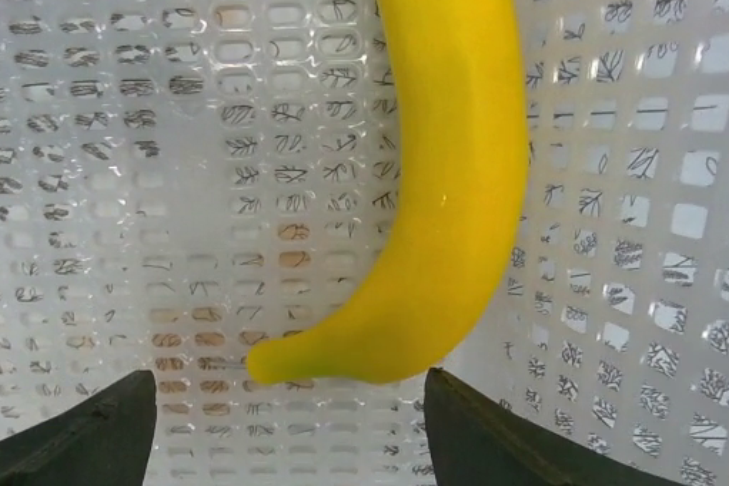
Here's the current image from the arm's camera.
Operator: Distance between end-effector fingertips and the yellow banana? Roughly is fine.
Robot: about 2 in
